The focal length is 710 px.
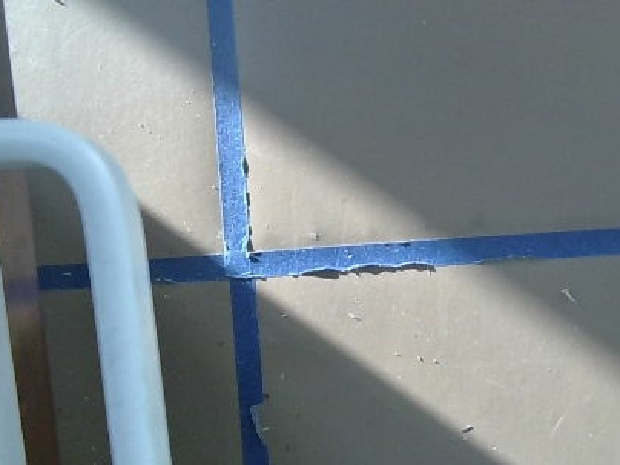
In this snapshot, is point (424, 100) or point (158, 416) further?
point (424, 100)

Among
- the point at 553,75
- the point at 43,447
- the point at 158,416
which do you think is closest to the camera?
the point at 158,416

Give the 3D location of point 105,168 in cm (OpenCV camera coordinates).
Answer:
(-3.5, -1.1, 12.2)

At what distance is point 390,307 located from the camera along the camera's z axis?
0.270m

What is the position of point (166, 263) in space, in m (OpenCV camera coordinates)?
(-0.056, 0.012, 0.277)

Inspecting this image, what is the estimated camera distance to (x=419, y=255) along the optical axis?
0.269 metres

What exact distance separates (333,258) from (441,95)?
0.238 ft

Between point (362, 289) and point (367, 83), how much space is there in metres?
0.077

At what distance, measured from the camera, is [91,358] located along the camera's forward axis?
0.279 metres

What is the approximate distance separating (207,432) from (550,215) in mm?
154

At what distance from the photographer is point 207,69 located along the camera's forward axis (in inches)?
10.87

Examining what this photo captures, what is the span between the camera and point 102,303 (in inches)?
4.78

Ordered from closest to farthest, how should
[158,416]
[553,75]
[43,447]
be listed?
[158,416] < [43,447] < [553,75]

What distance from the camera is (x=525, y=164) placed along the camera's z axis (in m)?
0.267

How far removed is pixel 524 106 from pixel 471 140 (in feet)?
0.074

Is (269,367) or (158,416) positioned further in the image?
(269,367)

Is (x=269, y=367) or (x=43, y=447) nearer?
(x=43, y=447)

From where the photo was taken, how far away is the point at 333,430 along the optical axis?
27.1cm

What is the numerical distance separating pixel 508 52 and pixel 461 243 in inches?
2.84

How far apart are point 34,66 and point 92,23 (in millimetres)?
29

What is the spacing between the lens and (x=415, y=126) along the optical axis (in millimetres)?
270

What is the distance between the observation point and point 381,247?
270 millimetres

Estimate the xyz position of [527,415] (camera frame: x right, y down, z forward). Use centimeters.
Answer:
(8.2, 6.9, 26.6)
